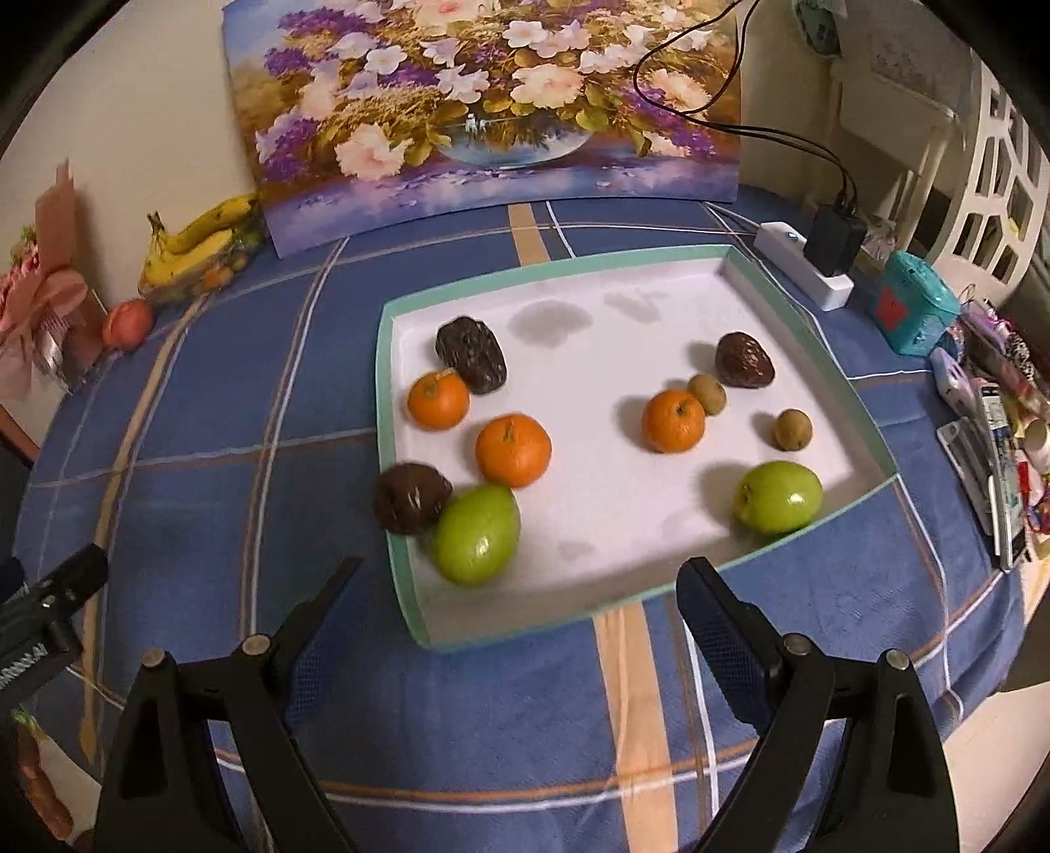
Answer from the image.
Prompt: Suppose the green fruit at (x=476, y=534) and the power strip were aligned directly in front of the lens, one behind the other. Which would be hidden, the green fruit at (x=476, y=534) or the power strip?
Response: The power strip.

Prompt: If the brown round fruit at (x=793, y=430) and the flower painting were slid sideways until both sat on one line of sight from the camera, which would block the view of the other, the flower painting or the brown round fruit at (x=793, y=430)?
Response: The brown round fruit.

Prompt: Which statement about distance from the camera is true: the green fruit at (x=476, y=534) is nearer or the power strip is nearer?
Response: The green fruit is nearer.

Prompt: Viewing this image upside down (turned, not mirrored), which side of the green fruit at (x=476, y=534) is the power strip on, right or left?
Response: Left.

Prompt: Rotating the picture 90 degrees counterclockwise, which would sit farther right, the power strip or the green fruit at (x=476, y=534)?
Response: The green fruit.

Prompt: Which side of the green fruit at (x=476, y=534), right or left, should a spoon go if it must sit between the green fruit at (x=476, y=534) and the brown round fruit at (x=793, y=430) in the picture?
Response: Right.

